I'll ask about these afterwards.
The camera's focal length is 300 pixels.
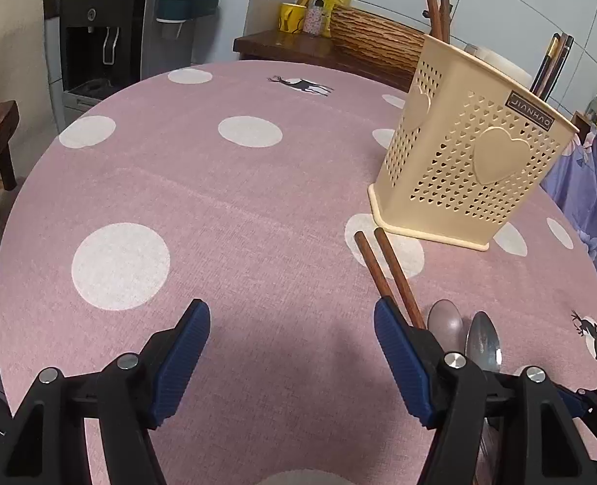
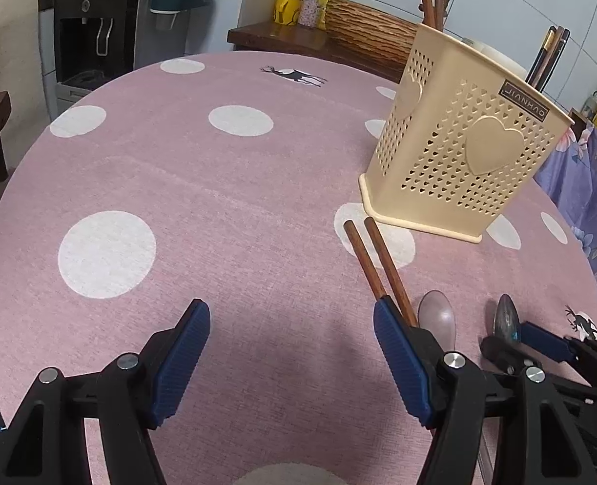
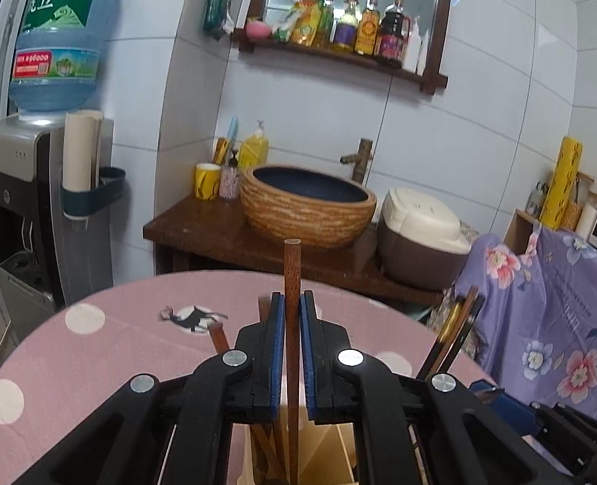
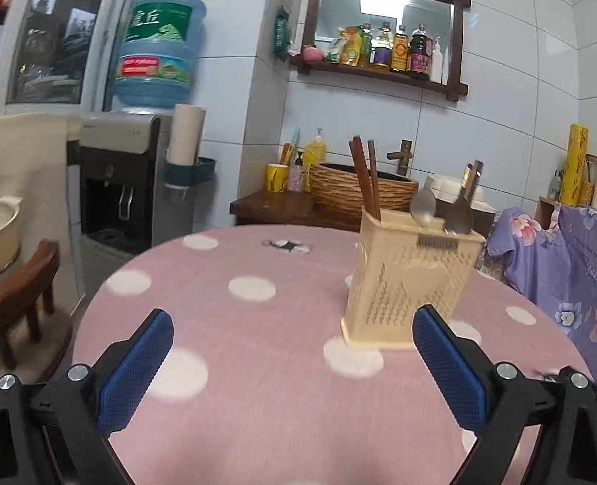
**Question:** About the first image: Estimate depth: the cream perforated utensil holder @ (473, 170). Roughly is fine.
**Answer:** 192 millimeters.

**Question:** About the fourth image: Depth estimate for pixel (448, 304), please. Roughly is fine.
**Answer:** 324 millimeters.

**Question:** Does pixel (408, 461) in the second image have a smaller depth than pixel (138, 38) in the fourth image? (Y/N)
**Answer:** Y.

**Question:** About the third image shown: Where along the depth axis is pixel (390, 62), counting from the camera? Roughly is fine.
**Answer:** 789 millimeters.

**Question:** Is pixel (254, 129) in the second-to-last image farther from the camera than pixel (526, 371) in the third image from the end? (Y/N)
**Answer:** Y.

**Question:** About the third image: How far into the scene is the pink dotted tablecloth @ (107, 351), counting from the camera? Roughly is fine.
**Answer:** 338 millimeters.

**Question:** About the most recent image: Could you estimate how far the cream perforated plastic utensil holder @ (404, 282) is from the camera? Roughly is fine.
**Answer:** 308 millimeters.

